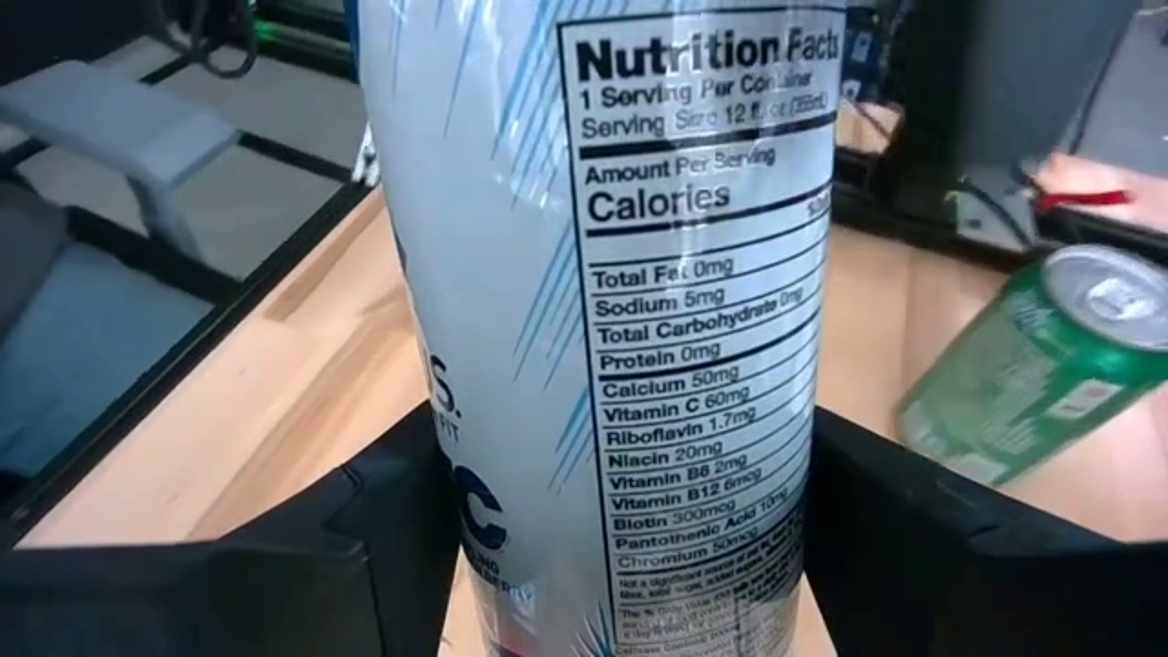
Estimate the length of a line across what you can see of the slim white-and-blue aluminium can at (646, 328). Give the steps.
Actual size: about 4.8 cm
Opposite edges: (418, 328), (818, 328)
Size in pixels = 818 - 418 = 400 px
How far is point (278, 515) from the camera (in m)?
0.064
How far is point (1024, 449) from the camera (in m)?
0.264
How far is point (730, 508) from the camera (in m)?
0.071
